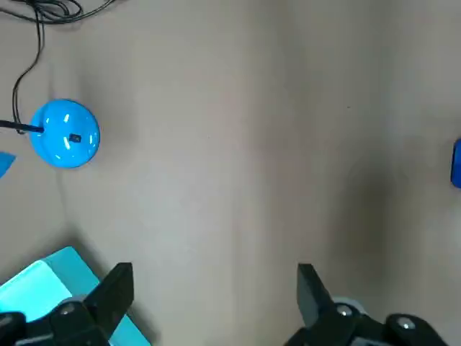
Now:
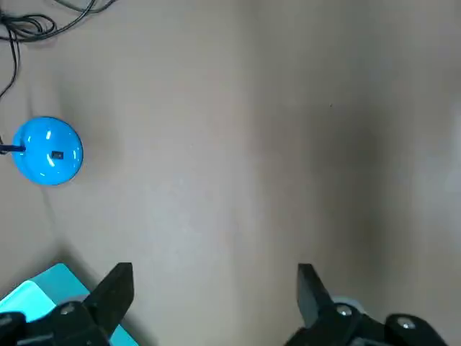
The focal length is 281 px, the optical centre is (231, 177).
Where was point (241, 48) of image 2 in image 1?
[264, 44]
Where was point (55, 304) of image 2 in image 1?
[63, 285]
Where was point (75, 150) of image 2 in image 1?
[92, 134]
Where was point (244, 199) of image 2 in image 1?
[256, 194]
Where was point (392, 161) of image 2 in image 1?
[405, 166]
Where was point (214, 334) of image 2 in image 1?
[216, 326]
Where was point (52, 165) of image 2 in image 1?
[68, 148]
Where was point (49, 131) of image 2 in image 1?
[67, 114]
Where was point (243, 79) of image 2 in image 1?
[264, 75]
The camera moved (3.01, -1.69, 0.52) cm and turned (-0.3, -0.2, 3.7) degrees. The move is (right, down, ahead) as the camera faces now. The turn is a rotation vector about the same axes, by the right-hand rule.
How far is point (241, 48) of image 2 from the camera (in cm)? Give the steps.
In image 1: (264, 44)
Lens distortion: small
With the camera's turn undone = (264, 44) rotated by (0.3, 0.2, -3.7) degrees = (256, 40)
Disparity in x = 256 - 241 = 15 px
Pixels from centre = 256 - 231 = 25 px
Depth = (focal length · move right - pixels from centre · move ahead) / disparity = (281 · 3.01 - 25 · 0.52) / 15 = (845.81 - 13) / 15 = 832.81 / 15 = 55.5 cm
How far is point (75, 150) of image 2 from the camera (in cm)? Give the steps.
In image 1: (92, 134)
Lens distortion: small
With the camera's turn undone = (92, 134) rotated by (0.3, 0.2, -3.7) degrees = (91, 142)
Disparity in x = 91 - 75 = 16 px
Pixels from centre = 91 - 231 = -140 px
Depth = (focal length · move right - pixels from centre · move ahead) / disparity = (281 · 3.01 - (-140) · 0.52) / 16 = (845.81 - (-72.8)) / 16 = 918.61 / 16 = 57.4 cm
